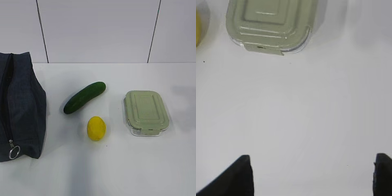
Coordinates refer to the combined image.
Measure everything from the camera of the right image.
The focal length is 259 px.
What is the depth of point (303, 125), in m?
0.337
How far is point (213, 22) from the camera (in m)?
0.374
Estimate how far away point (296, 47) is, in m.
0.302
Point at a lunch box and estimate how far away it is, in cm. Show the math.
Position in the image: (271, 24)
Edge pixels: (226, 27), (313, 27)
Span in pixels = 313 − 226 = 87 px
Physical span ≈ 10.2 cm
Distance from the camera = focal length × physical span ÷ span in pixels = 259 × 10.2 ÷ 87 = 30.4 cm
